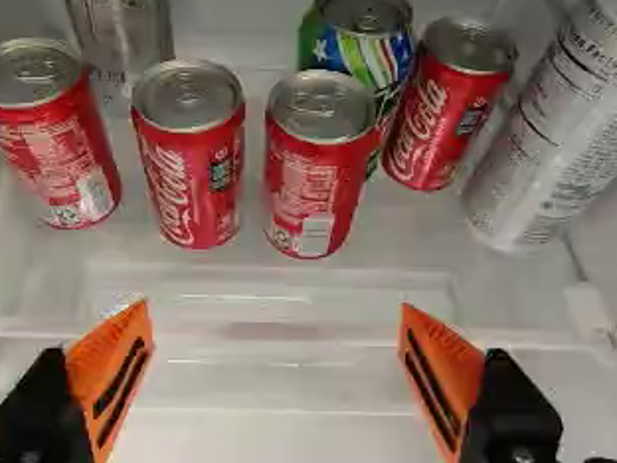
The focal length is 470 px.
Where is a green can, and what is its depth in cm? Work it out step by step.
Location: (358, 26)
Edges: (300, 31), (409, 76)
Apparent span = √((409 - 300)² + (76 - 31)²) = 118 px
Actual span ≈ 6.7 cm
Distance from the camera = focal length × actual span / apparent span = 470 × 6.7 / 118 = 26.7 cm
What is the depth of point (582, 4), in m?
0.212
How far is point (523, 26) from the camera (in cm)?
36.3
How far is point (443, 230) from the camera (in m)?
0.323
